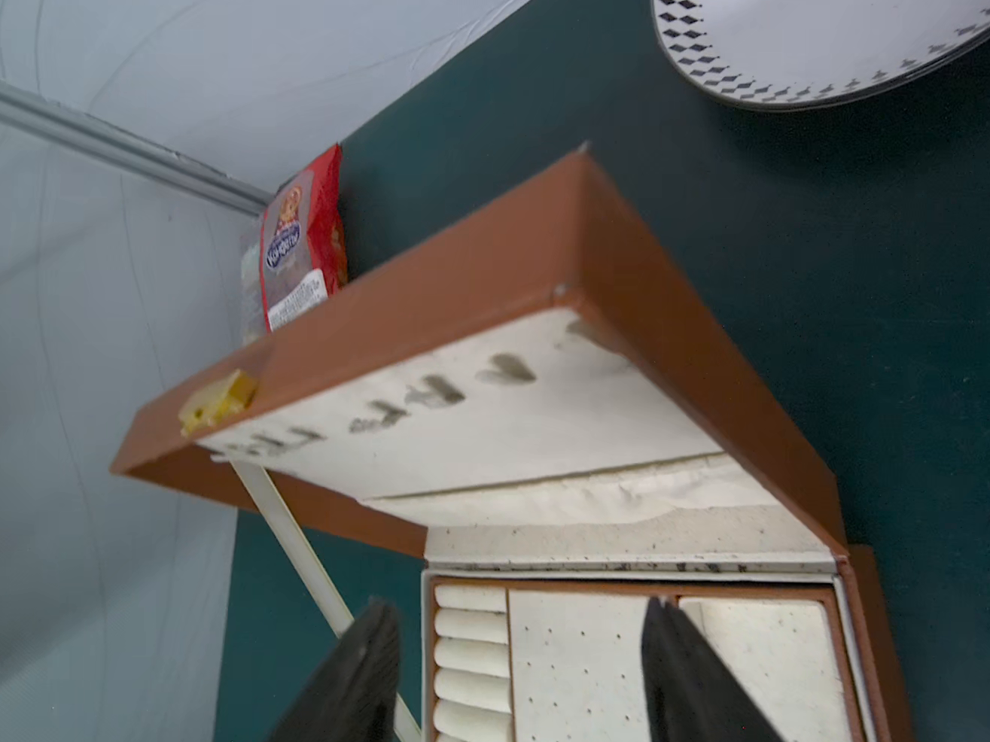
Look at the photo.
offset to the box near (516, 415), gripper frame (cm):
right: 0.1 / up: 1.2 / forward: 5.2
